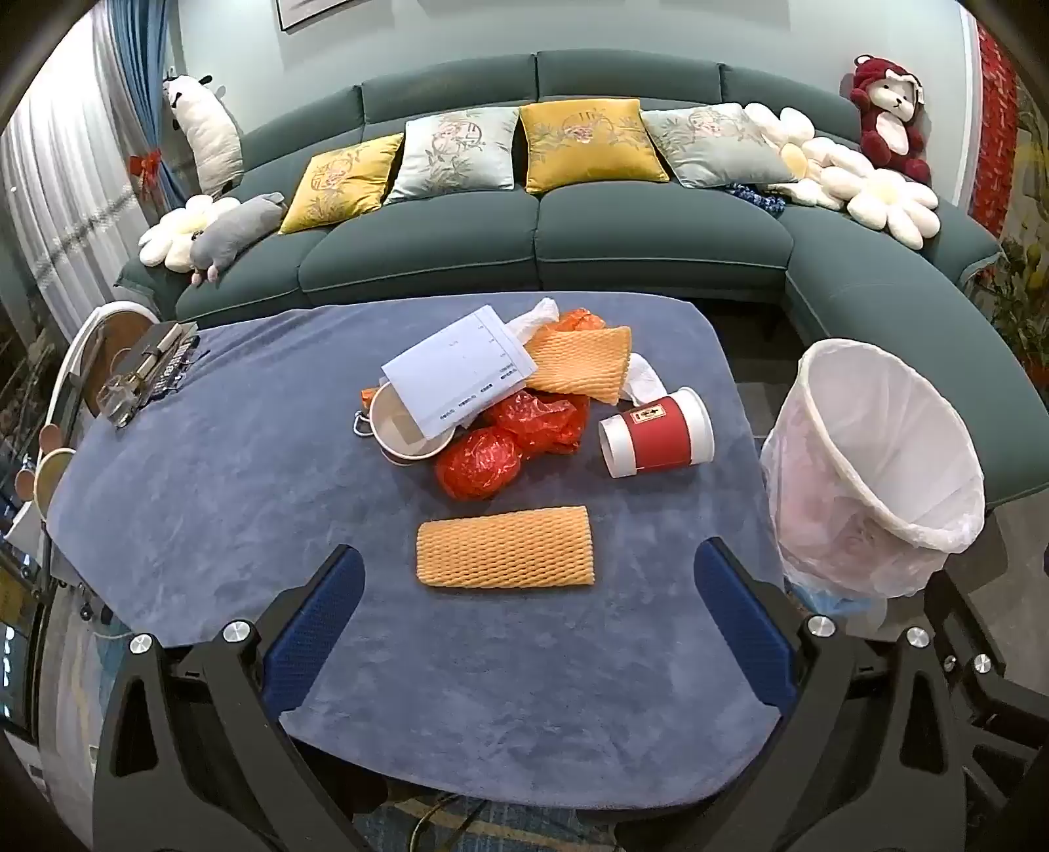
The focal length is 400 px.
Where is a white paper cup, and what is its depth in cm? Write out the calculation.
Pixel: (387, 418)
Edges: (369, 408), (436, 454)
Size in pixels = √((436 - 369)² + (454 - 408)²) = 81 px
True size ≈ 6.6 cm
Distance from the camera = focal length · true size / size in pixels = 400 · 6.6 / 81 = 32.6 cm
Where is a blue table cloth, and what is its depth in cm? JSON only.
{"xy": [610, 693], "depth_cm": 23.3}
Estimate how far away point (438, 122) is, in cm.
109.0
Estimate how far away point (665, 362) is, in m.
0.45
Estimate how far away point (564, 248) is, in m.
0.93
